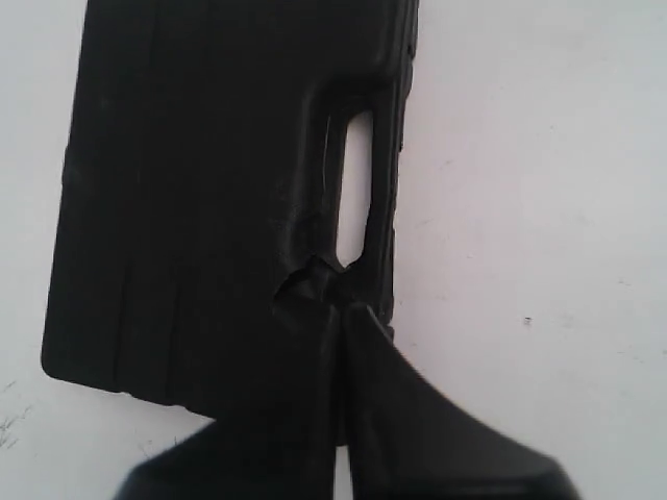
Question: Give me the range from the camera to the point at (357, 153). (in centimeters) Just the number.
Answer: 31.7

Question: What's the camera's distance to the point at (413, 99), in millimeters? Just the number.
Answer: 309

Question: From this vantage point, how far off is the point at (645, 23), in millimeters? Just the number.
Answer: 271

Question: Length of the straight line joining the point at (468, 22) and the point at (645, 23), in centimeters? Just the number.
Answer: 9.1

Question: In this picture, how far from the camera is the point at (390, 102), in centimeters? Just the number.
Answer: 27.5

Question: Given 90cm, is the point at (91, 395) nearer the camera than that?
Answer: yes

